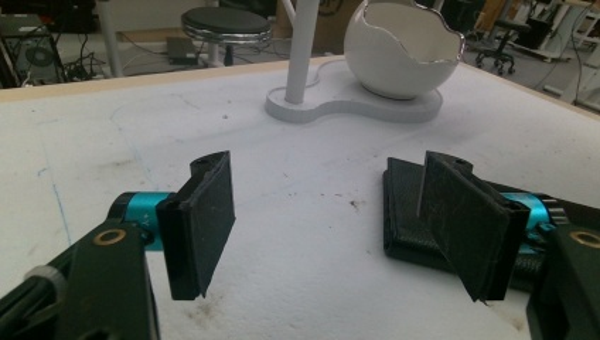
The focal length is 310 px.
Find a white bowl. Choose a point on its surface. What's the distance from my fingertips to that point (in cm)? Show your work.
Where the fingertips would meet: at (326, 190), depth ≈ 11.4 cm
White bowl: at (398, 63), depth ≈ 32.1 cm
Forward = object depth − fingertip depth = 32.1 − 11.4 = 20.7 cm
Right of the fingertips ≈ 9.3 cm
Down from the fingertips ≈ -12.0 cm
Total distance = √(forward² + right² + down²) = √(20.7² + 9.3² + (-12.0)²) = 25.7 cm
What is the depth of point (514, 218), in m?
0.068
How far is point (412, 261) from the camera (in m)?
0.194
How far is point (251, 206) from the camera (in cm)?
21.5
